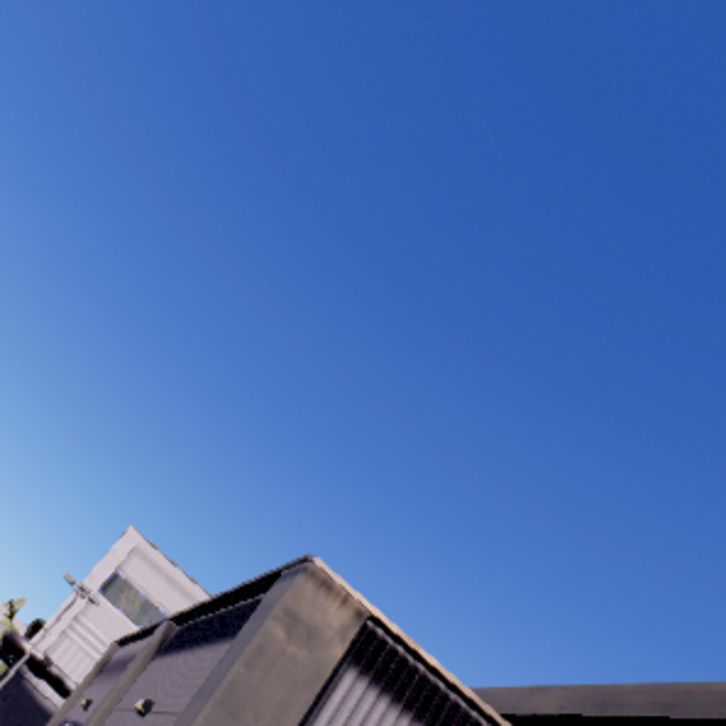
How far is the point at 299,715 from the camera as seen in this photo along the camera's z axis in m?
8.69

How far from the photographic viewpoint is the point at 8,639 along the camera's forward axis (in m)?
39.1

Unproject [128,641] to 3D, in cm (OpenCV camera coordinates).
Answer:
(-670, 788, 2102)

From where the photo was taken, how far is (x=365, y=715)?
9.24 meters

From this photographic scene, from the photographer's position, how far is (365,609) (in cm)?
952

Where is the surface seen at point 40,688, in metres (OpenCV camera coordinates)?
(-17.54, 17.63, 39.45)

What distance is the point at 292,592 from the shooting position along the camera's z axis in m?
9.19

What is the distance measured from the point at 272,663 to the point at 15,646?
36.5 m

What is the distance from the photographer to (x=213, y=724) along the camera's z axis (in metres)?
8.24

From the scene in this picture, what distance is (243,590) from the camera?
38.6 feet

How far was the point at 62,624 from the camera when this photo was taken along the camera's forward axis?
1612 inches

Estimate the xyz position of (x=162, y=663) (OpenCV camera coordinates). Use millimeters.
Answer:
(-3836, 5671, 14121)

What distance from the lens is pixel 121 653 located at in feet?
69.5
